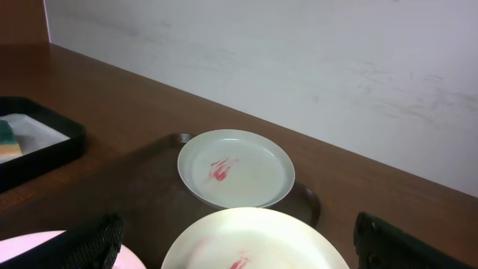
Input: Are my finger tips less than 12 centimetres off from the white plate seen at 258,243? Yes or no?
Output: no
Input: How far ahead along the tool axis is the green plate seen at 236,167 from the TCP? Measure in cm. Roughly is fine.
Output: 30 centimetres or so.
